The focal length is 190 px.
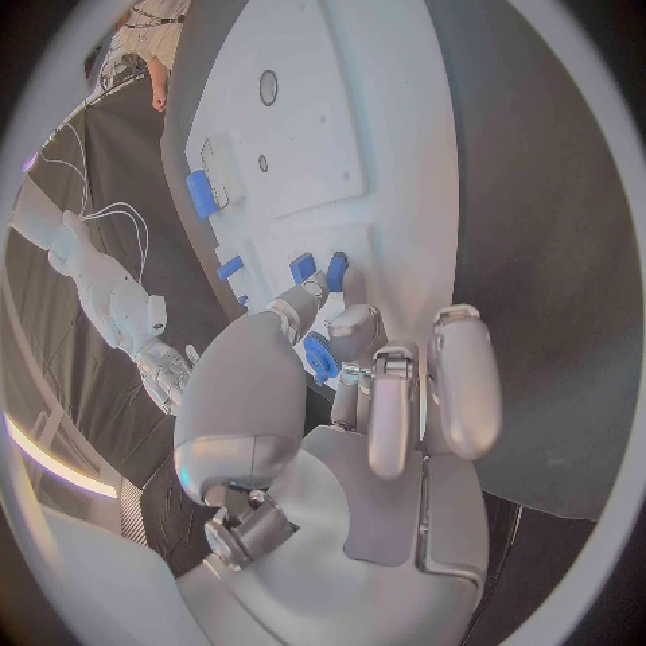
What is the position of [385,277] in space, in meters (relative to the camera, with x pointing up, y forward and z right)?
(0.027, 0.122, 0.042)

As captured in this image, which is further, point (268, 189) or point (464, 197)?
point (268, 189)

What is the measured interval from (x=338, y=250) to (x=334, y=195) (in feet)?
0.107

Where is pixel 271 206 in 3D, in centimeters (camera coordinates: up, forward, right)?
(8.7, 14.8, -5.0)

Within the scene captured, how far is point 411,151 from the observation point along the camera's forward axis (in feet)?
0.228

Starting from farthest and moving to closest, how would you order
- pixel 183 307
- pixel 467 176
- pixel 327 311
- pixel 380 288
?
1. pixel 183 307
2. pixel 327 311
3. pixel 380 288
4. pixel 467 176

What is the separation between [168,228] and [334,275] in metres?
1.137

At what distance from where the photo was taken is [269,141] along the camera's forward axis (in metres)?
0.110

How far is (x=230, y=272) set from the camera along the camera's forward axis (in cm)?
23.4

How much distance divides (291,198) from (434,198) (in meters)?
0.102

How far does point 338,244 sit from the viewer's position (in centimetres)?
12.5

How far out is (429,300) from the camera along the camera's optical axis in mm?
108

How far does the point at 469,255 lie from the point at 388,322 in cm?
7.5

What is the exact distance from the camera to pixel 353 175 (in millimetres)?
90

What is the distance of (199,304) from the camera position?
981mm

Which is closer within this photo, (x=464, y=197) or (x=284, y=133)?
(x=464, y=197)

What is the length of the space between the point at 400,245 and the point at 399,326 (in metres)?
0.055

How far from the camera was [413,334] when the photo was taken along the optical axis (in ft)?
0.431

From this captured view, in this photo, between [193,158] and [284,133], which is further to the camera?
[193,158]

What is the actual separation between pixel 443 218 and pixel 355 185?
0.051 meters

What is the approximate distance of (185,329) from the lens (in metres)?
0.943

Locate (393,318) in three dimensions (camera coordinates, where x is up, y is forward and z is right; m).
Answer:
(0.005, 0.137, 0.053)

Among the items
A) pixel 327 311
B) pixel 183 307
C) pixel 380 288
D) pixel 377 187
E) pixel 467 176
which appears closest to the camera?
pixel 467 176
